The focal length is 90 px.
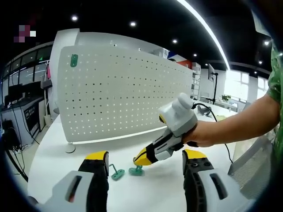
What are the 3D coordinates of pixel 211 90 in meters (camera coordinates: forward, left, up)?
(4.300, -3.908, 1.007)

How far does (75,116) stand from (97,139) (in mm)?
130

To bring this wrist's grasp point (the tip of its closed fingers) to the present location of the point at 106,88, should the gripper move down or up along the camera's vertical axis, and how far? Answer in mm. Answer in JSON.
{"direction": "up", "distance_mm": 120}

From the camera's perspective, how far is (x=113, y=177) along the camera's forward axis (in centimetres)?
18.8

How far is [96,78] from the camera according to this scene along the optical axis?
276mm

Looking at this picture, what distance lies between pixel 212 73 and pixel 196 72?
2.765 meters

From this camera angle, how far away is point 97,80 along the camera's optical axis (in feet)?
0.922

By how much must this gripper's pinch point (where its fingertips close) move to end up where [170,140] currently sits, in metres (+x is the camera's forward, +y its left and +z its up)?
(0.063, -0.061, -0.019)

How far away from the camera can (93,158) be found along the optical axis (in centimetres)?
7.9

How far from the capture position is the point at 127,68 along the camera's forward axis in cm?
32.5

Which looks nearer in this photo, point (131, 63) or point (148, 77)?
point (131, 63)

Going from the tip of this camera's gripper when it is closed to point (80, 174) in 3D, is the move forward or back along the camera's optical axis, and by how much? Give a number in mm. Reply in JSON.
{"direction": "back", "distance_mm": 77}

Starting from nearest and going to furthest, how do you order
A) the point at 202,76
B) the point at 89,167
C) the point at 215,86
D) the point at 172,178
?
the point at 89,167
the point at 172,178
the point at 215,86
the point at 202,76

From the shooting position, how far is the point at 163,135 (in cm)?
23.0

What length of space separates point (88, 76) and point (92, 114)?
0.133m

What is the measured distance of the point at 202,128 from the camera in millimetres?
168

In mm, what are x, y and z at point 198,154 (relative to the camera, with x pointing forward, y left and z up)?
(85, -63, -53)

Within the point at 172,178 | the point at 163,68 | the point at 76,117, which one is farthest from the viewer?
the point at 163,68

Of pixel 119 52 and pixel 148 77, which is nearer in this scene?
pixel 119 52

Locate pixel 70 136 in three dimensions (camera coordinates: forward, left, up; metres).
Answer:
(0.267, 0.288, -0.111)

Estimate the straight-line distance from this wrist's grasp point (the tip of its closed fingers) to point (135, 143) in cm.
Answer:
26.1

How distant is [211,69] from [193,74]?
288.7 centimetres

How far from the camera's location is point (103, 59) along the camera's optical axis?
26.8 cm

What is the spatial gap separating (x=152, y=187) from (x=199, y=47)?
449.8cm

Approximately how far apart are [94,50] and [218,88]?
20.032ft

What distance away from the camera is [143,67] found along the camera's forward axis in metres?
0.355

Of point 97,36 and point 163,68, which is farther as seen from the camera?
point 97,36
